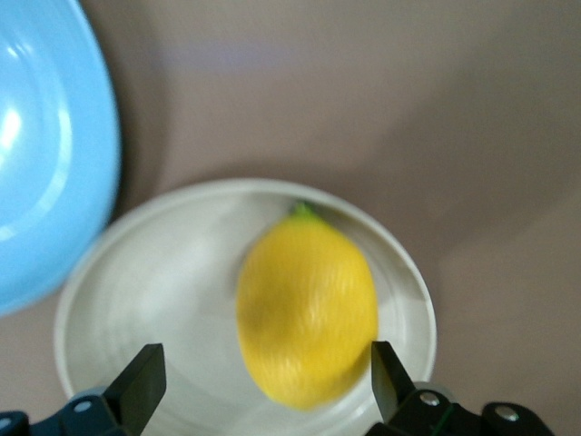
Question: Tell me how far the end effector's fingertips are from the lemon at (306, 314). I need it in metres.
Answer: 0.03 m

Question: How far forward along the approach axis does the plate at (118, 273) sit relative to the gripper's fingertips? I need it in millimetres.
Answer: 19 mm

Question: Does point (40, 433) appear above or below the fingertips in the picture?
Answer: Below

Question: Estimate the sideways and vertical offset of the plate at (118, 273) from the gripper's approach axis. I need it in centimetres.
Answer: Left: 8 cm and up: 3 cm

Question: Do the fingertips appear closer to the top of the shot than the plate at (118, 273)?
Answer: No

